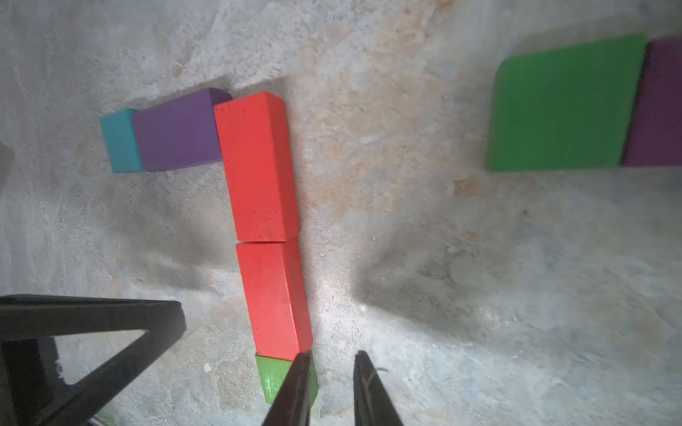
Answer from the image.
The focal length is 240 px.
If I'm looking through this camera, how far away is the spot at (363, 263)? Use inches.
approx. 4.6in
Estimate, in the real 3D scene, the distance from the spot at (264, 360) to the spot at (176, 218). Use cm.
approx. 10.3cm
